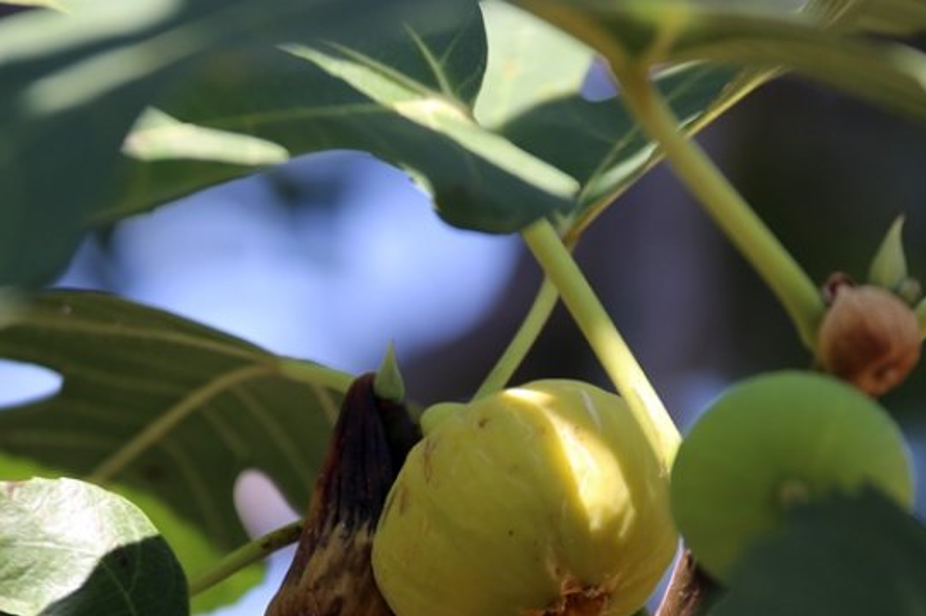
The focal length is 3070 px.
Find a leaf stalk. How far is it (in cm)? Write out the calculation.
Location: (603, 337)
Endpoints: (534, 225), (673, 456)
Apparent size = √((673 - 534)² + (456 - 225)²) = 270 px
Physical size ≈ 4.0 cm
Distance from the camera = focal length × physical size / apparent size = 3070 × 4.0 / 270 = 45.5 cm
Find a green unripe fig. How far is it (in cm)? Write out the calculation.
Location: (524, 524)
Endpoints: (396, 615), (646, 438)
Apparent size = √((646 - 396)² + (615 - 438)²) = 306 px
Physical size ≈ 4.3 cm
Distance from the camera = focal length × physical size / apparent size = 3070 × 4.3 / 306 = 43.1 cm
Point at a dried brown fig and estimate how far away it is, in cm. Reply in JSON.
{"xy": [341, 560], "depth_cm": 45.1}
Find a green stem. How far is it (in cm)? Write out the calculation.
Location: (724, 202)
Endpoints: (618, 69), (820, 325)
Apparent size = √((820 - 618)² + (325 - 69)²) = 326 px
Physical size ≈ 4.4 cm
Distance from the camera = focal length × physical size / apparent size = 3070 × 4.4 / 326 = 41.4 cm
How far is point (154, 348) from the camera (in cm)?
55.9
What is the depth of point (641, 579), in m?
0.440
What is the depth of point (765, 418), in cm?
38.9
